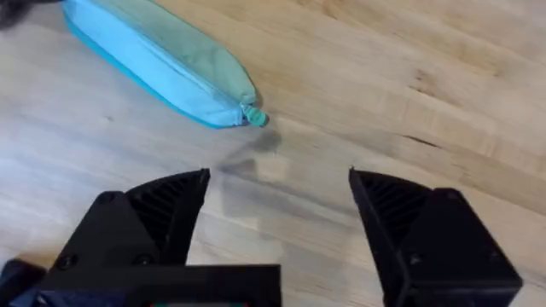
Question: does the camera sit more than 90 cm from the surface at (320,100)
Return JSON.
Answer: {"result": false}

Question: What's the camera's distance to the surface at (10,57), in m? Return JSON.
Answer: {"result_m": 0.365}

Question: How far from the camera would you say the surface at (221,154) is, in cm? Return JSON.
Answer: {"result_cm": 38.6}

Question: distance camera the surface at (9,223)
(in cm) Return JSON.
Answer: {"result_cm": 37.1}

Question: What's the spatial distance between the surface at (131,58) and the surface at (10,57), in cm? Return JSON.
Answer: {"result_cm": 17.1}

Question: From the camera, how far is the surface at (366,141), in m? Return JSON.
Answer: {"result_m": 0.398}

